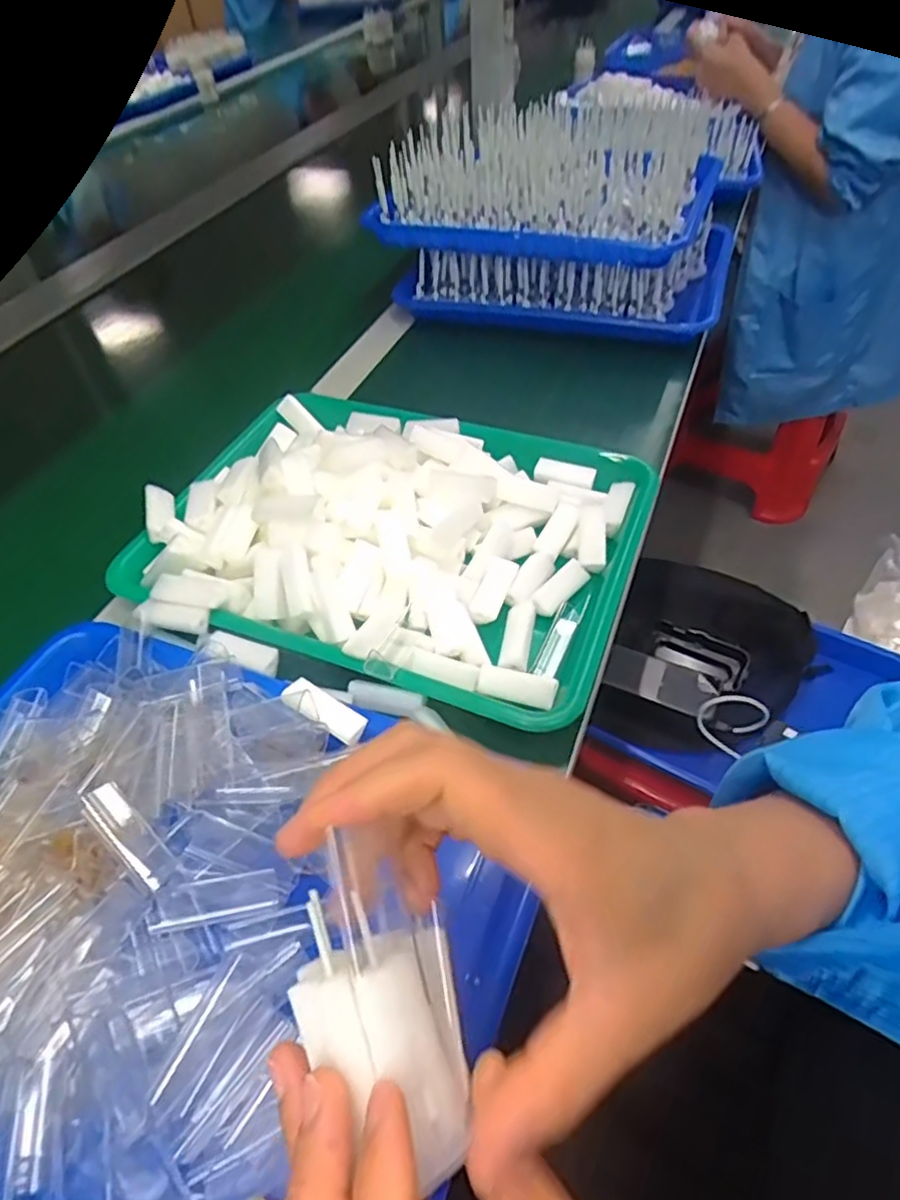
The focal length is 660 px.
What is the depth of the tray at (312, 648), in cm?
46.6
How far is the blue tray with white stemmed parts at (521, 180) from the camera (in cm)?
70.9
